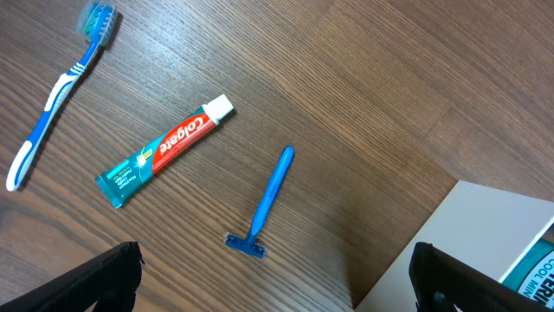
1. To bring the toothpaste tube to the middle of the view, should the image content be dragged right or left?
right
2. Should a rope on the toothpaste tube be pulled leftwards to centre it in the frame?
no
